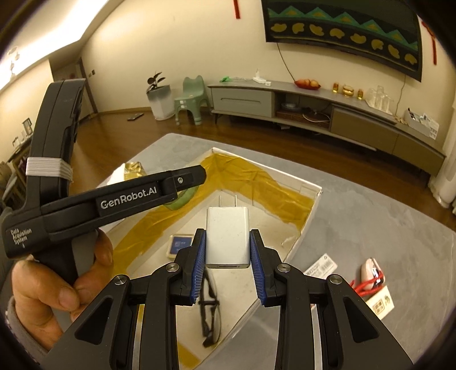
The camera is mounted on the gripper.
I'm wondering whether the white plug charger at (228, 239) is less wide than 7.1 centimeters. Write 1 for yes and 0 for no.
1
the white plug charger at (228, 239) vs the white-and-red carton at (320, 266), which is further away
white-and-red carton
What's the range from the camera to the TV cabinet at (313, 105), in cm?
134.7
